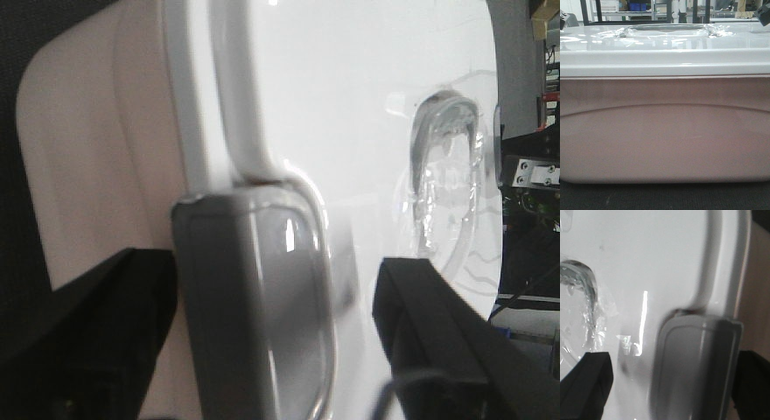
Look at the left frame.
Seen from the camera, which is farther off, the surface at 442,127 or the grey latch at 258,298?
The surface at 442,127.

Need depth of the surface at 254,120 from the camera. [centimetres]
10.0 cm.

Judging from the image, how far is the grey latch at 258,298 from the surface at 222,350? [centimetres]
1.6 cm.

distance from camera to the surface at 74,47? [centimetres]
12.1 cm.

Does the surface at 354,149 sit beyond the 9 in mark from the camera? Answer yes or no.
No.

